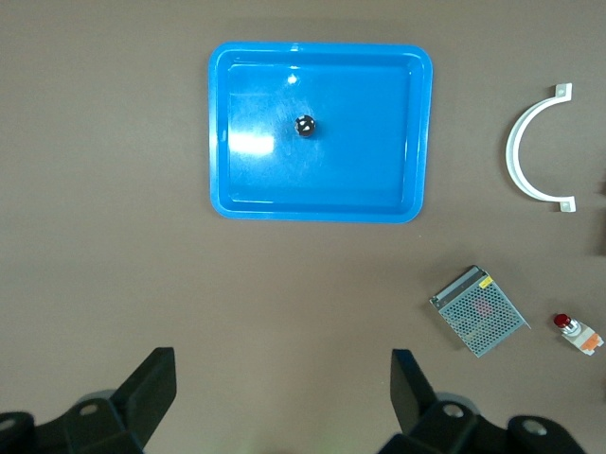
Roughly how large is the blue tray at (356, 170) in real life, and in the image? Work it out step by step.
Actual size ≈ 33.6 cm
Edges: (209, 128), (427, 134)
Size in pixels = √((427 − 209)² + (134 − 128)²) = 218 px
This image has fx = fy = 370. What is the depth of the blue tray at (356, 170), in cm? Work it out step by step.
Distance from the camera = focal length × actual size ÷ size in pixels = 370 × 33.6 ÷ 218 = 57.0 cm
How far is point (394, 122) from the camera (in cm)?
58.3
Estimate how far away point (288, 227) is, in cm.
61.5
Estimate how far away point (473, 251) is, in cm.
61.7
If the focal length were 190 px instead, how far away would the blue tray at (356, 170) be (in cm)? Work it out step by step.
Distance from the camera = focal length × actual size ÷ size in pixels = 190 × 33.6 ÷ 218 = 29.3 cm
